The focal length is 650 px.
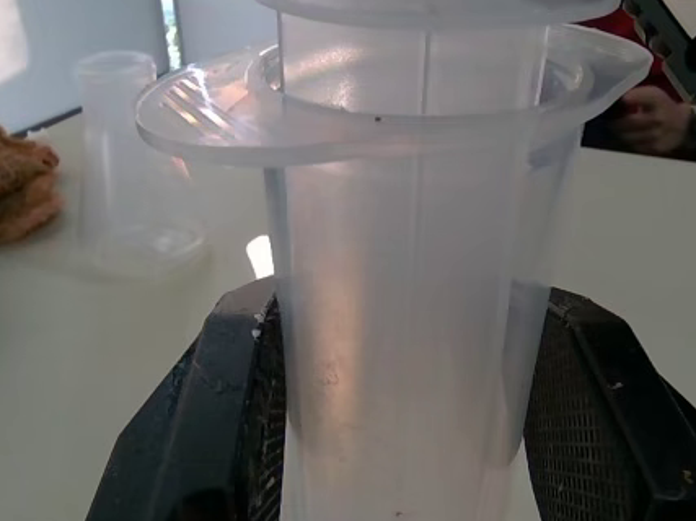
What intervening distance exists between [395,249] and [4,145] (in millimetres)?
527

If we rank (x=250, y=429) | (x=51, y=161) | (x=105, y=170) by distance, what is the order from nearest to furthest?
(x=250, y=429) → (x=105, y=170) → (x=51, y=161)

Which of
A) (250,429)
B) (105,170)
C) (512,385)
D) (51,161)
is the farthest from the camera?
(51,161)

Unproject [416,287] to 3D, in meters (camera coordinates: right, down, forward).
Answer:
(0.008, 0.003, 0.076)

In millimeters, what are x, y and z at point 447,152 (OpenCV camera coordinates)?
(11, -12, 69)

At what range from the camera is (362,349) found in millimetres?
81

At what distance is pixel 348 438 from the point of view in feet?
0.290

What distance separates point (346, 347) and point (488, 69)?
0.037 m

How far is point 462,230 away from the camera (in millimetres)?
74

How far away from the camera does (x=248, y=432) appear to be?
64mm

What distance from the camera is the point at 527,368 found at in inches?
3.39

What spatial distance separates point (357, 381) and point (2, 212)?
0.450 m

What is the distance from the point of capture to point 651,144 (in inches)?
35.83

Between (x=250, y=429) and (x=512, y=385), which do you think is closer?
(x=250, y=429)

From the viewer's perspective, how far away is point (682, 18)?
0.095 meters

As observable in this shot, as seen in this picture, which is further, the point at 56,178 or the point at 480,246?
the point at 56,178

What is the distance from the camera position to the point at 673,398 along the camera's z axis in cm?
6.7

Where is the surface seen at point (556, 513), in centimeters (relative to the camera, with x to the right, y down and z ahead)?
(2.5, 3.1, 7.9)

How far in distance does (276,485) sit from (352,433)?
0.49 inches

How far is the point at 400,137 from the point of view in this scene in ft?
0.220

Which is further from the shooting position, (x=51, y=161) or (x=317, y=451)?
(x=51, y=161)
